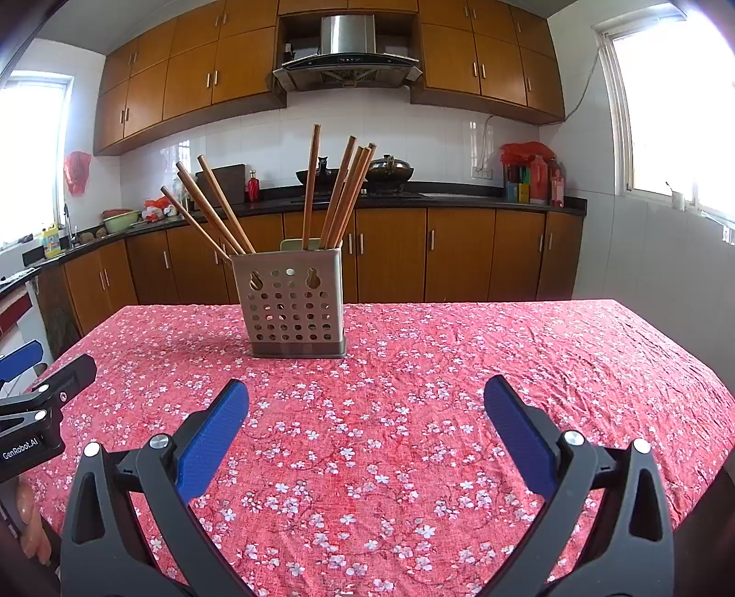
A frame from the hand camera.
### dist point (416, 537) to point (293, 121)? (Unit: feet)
6.8

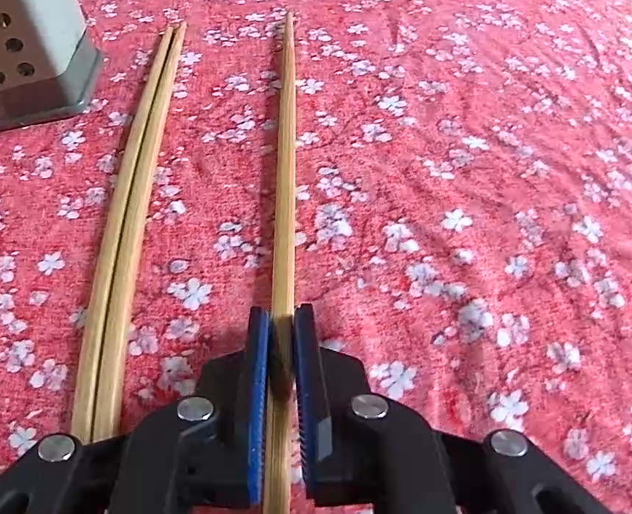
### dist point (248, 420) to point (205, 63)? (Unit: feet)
0.6

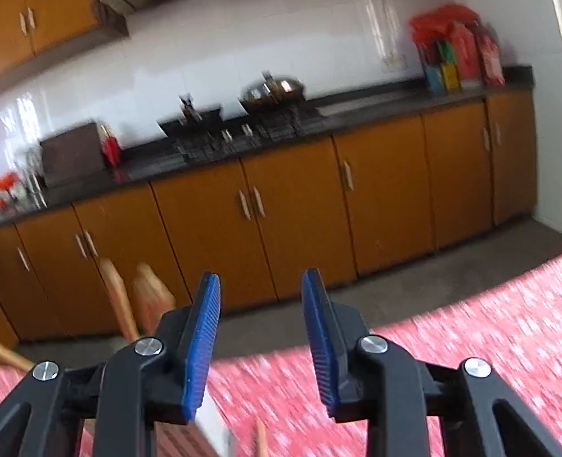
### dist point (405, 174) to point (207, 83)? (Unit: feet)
3.6

